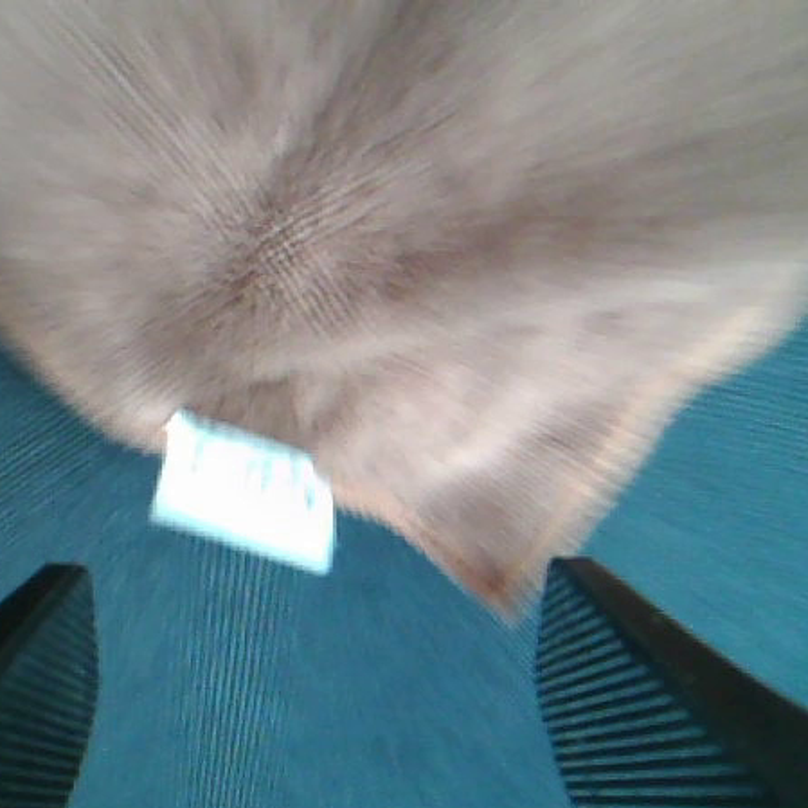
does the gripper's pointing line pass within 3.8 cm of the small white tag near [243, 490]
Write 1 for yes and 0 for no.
1

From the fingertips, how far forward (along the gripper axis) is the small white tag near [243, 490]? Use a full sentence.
Along the gripper's pointing direction, the small white tag near [243, 490] lies ahead of the fingertips by 5.6 cm.

